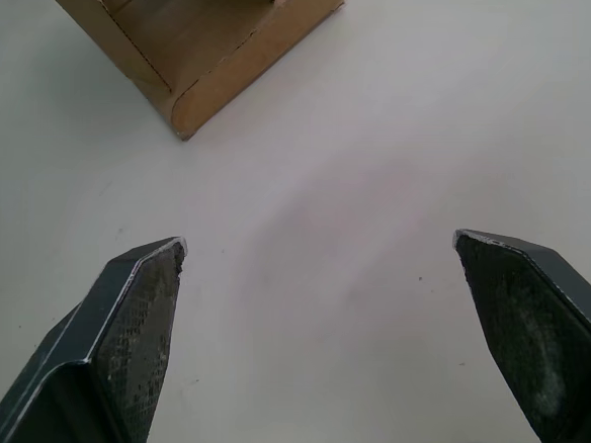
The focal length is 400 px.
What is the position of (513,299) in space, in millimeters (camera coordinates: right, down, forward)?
(43, 15, 77)

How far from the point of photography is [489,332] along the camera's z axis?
8.7cm

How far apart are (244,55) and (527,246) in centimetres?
15.4

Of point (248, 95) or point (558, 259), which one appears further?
point (248, 95)

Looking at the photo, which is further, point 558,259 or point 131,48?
point 131,48

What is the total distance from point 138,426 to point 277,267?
8.3 centimetres

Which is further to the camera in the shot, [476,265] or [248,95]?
[248,95]

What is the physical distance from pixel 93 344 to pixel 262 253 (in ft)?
0.311

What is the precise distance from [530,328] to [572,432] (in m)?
0.017

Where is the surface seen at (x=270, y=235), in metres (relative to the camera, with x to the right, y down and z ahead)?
(-0.010, 0.005, 0.154)

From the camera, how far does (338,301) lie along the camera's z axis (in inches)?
5.21

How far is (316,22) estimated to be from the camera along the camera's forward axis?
195mm

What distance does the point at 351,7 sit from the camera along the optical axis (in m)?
0.199

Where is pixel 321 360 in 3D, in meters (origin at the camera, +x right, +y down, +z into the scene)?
(0.008, 0.044, 0.124)

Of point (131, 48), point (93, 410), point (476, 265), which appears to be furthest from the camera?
point (131, 48)

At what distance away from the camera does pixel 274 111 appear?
18.4 centimetres

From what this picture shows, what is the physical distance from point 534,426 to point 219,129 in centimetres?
16.4

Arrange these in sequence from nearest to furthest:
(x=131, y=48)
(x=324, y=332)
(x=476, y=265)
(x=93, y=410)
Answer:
(x=93, y=410) < (x=476, y=265) < (x=324, y=332) < (x=131, y=48)

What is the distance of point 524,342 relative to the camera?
0.074m

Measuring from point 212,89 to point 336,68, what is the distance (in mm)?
59

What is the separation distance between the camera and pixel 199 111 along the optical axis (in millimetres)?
189

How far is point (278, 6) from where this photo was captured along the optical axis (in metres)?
0.184

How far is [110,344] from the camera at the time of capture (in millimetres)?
61
